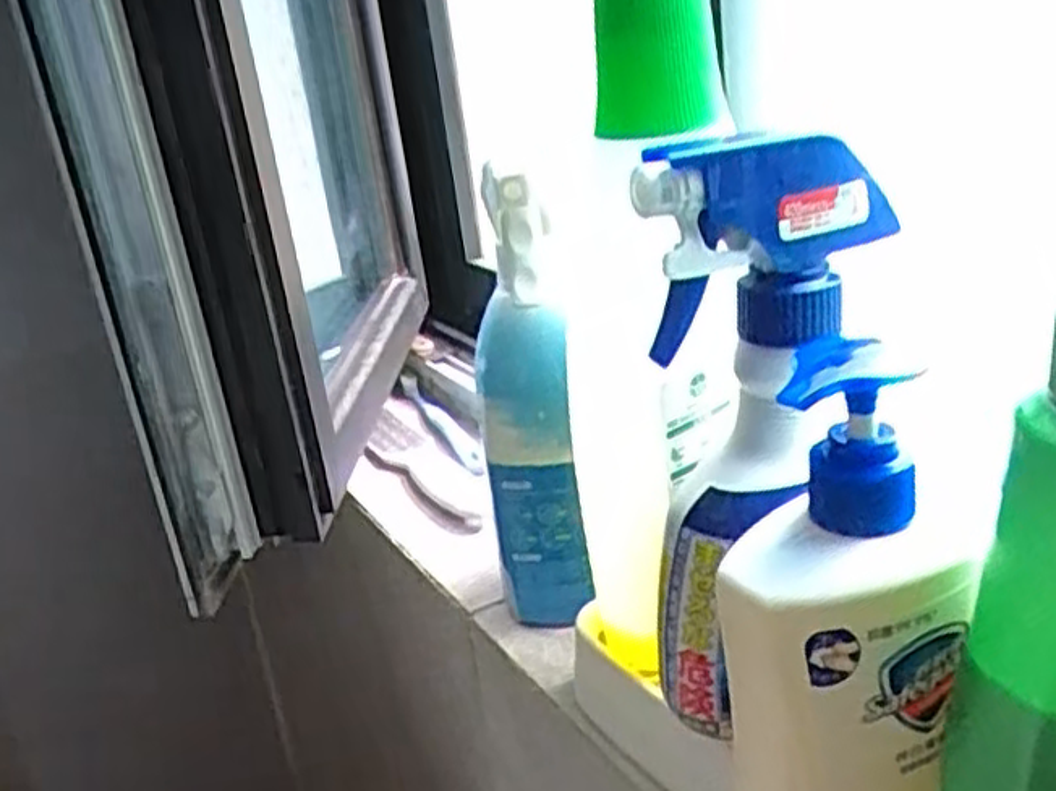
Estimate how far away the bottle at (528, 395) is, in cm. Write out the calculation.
Edges: (502, 175), (549, 627)
Real size ≈ 21.8 cm
Size in pixels = √((549 - 502)² + (627 - 175)²) = 454 px
Focal length ≈ 1020 px
Distance = focal length × real size / size in pixels = 1020 × 21.8 / 454 = 49.0 cm
